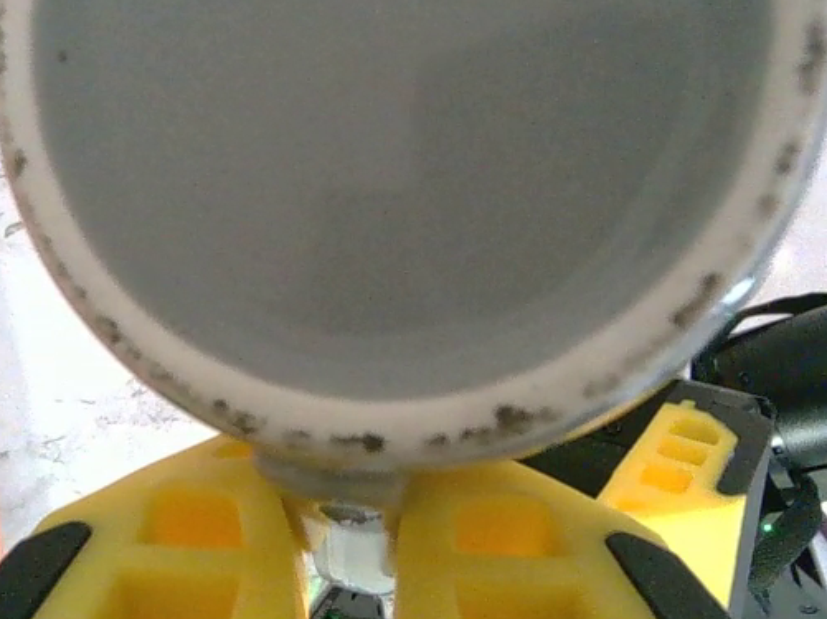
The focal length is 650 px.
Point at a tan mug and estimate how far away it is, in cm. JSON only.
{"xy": [405, 160], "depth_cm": 6.2}
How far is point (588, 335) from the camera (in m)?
0.053
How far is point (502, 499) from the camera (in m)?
0.070
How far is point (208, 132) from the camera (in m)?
0.065
